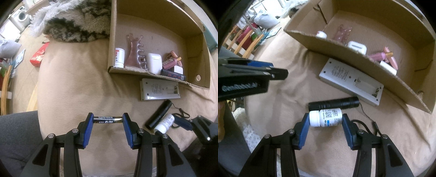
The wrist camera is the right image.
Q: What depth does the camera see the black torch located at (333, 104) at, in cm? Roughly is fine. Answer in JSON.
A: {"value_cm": 13}
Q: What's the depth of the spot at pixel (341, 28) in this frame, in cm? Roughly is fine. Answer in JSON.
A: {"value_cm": 16}
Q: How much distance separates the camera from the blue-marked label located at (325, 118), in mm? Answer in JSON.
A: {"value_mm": 109}
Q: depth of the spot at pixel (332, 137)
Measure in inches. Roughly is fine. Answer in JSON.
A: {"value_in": 5}
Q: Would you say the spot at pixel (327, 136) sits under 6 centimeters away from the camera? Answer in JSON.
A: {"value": false}
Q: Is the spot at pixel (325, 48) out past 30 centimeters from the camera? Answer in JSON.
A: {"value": false}
